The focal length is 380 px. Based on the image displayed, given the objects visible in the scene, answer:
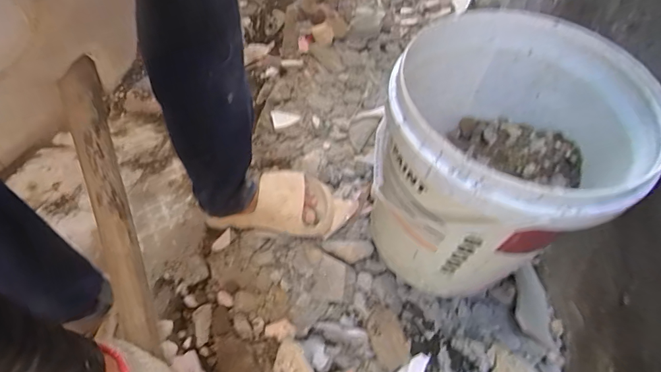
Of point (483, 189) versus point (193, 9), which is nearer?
point (483, 189)

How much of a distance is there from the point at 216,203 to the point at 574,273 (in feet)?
2.012

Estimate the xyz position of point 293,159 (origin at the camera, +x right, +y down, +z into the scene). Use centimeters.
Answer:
(-8.4, -6.1, 84.5)

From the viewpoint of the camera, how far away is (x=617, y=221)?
51.1 cm

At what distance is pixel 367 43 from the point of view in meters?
1.123

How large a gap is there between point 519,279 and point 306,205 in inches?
16.15

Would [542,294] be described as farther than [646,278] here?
Yes

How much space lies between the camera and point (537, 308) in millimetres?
707

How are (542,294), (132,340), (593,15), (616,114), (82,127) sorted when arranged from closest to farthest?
(82,127) < (132,340) < (616,114) < (593,15) < (542,294)

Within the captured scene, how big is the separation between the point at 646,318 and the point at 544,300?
241mm

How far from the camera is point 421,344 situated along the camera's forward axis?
2.195ft

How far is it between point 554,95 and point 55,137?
1.166 metres

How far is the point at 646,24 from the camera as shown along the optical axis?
0.540 m

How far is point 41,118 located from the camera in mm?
928

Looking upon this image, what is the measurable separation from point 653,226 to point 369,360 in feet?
1.475

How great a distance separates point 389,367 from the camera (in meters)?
0.631

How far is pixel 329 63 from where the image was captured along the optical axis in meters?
1.055

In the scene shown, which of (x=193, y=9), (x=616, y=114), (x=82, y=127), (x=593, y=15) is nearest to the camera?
(x=82, y=127)

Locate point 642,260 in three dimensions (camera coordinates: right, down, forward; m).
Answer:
(0.370, 0.088, 0.482)

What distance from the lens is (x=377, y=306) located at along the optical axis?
689 mm

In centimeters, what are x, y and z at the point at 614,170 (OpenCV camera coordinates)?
(37.4, -2.2, 52.7)

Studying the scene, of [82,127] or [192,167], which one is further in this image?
[192,167]

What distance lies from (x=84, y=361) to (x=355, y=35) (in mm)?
1024
